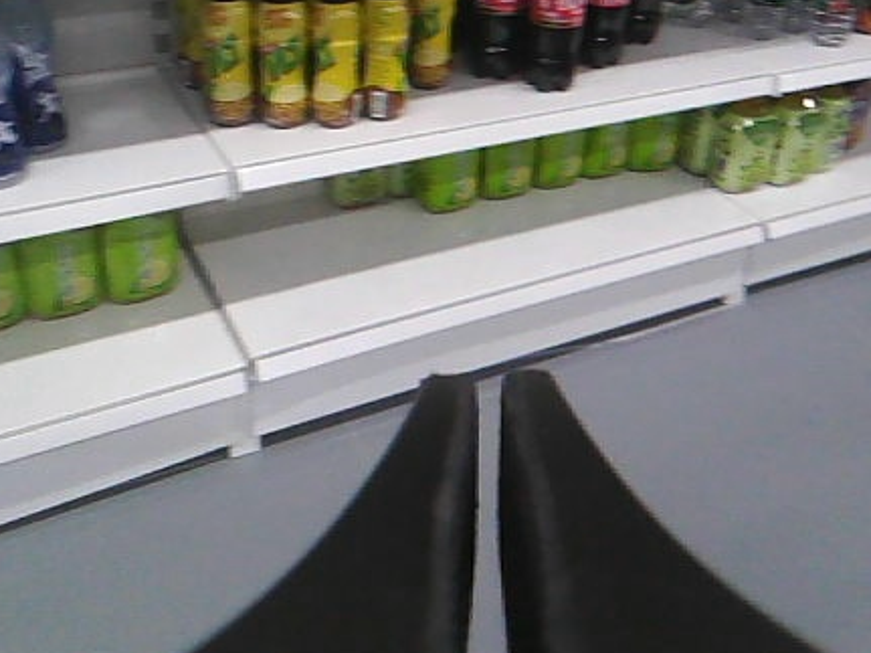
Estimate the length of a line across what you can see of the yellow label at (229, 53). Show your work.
Real size: about 12.8 cm
Endpoints: (229, 3), (229, 102)
Size in pixels = 102 - 3 = 99 px
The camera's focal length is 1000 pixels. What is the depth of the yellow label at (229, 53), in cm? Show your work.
Distance = focal length * real size / size in pixels = 1000 * 12.8 / 99 = 129.3 cm
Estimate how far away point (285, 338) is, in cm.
136.5
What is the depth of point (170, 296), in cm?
140.8
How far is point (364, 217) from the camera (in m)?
1.60
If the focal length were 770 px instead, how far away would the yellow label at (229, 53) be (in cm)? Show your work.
Distance = focal length * real size / size in pixels = 770 * 12.8 / 99 = 99.6 cm
